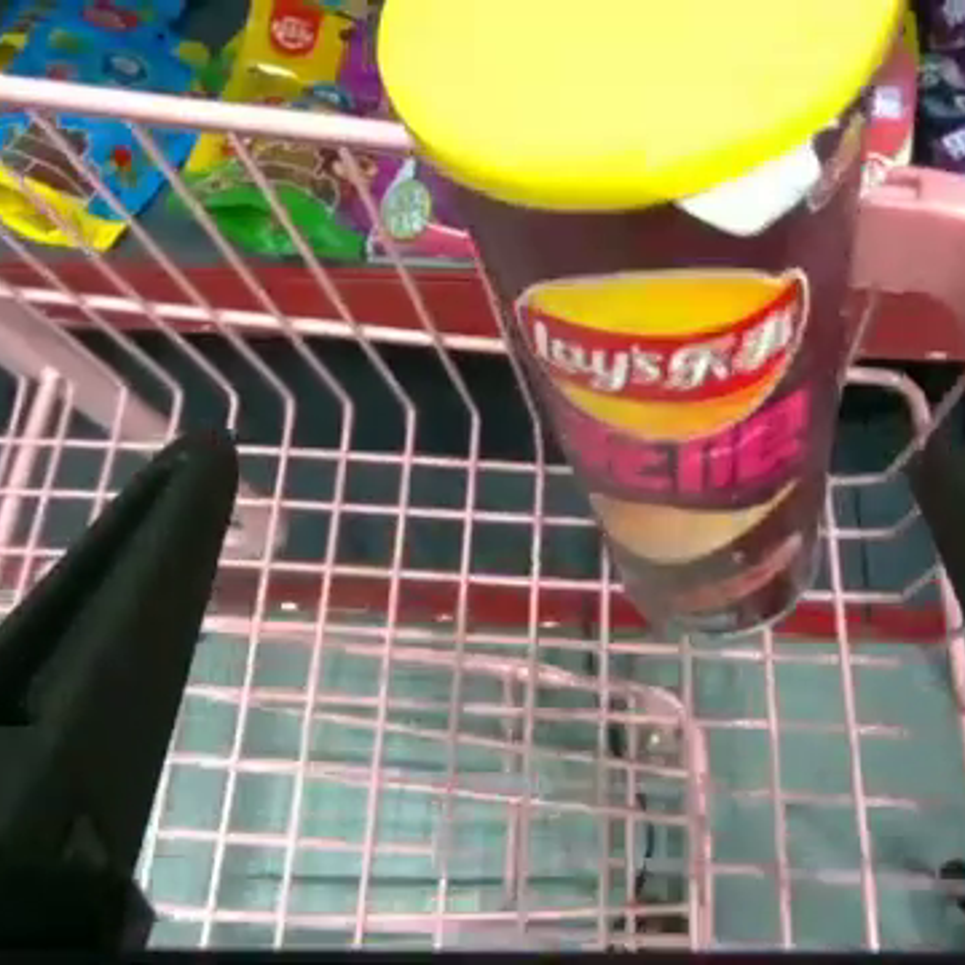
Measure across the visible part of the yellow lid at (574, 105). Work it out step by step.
Physical span ~ 5.4 cm
Opposite edges: (395, 105), (848, 105)
Span in the image = 848 - 395 = 453 px
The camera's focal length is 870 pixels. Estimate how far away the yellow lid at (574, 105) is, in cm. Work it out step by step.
Depth = focal length * physical span / span in the image = 870 * 5.4 / 453 = 10.4 cm
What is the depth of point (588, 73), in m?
0.103
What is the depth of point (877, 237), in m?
0.204
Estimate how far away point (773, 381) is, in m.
0.142
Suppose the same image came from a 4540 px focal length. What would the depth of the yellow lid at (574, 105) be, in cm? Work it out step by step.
Depth = focal length * physical span / span in the image = 4540 * 5.4 / 453 = 54.1 cm
